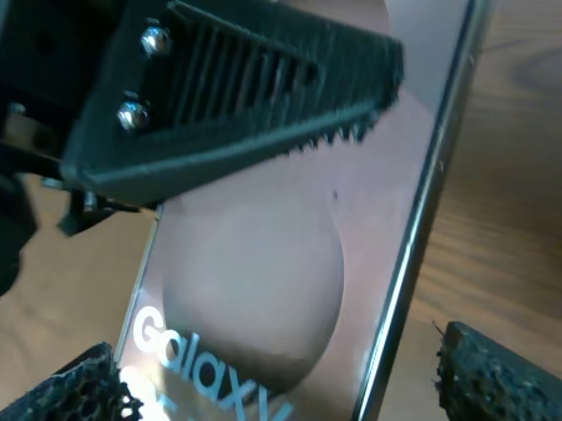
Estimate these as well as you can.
Could you work out how far sideways the hand needs to shift to line up with the phone? In centimeters, please. Format: JSON Positive means right. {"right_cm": 0.2}
How much more must the gripper move forward for its fingers to be level with the phone? In centimeters, please. Format: JSON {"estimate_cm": 0.5}
